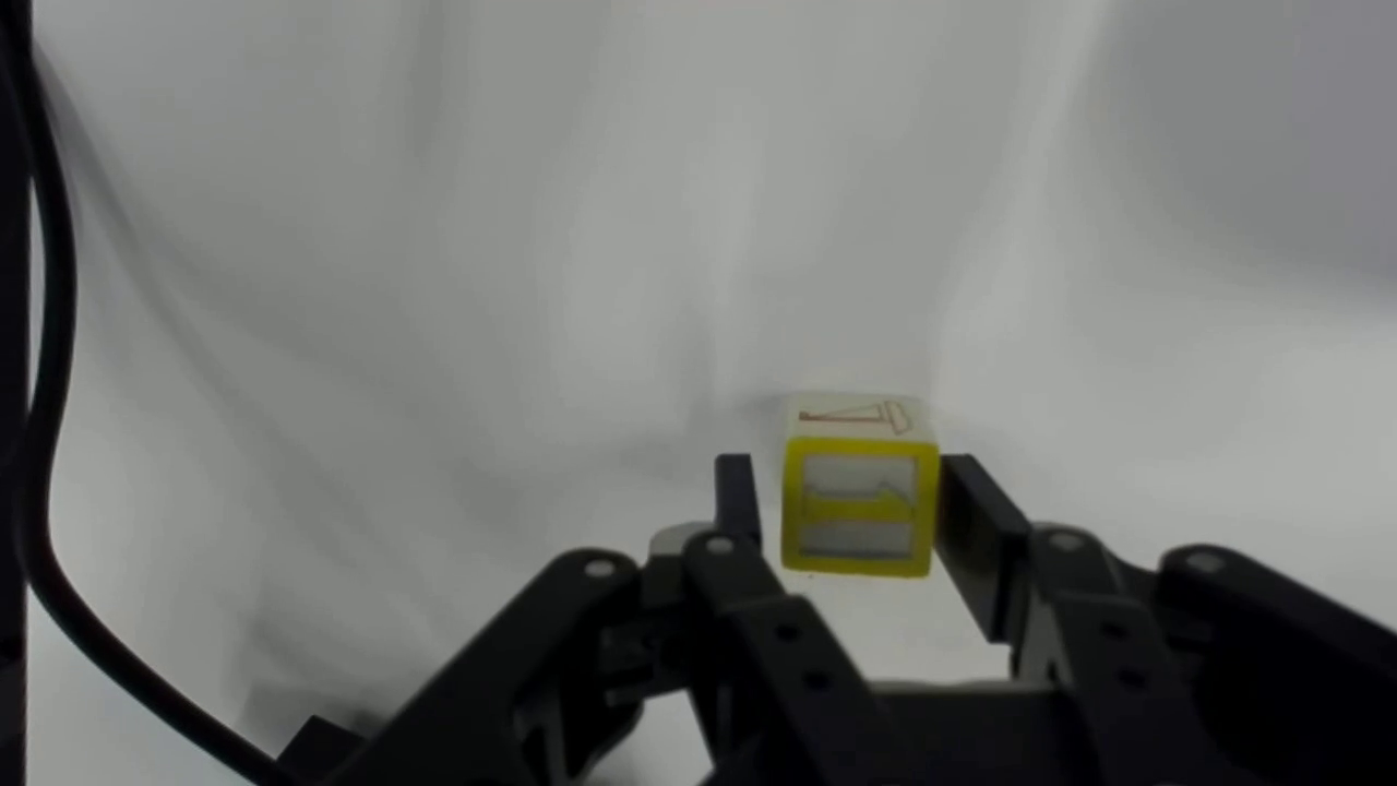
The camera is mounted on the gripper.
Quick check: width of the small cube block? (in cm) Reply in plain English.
Roughly 3.1 cm.
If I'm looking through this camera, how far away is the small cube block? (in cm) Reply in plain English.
Roughly 15.8 cm.
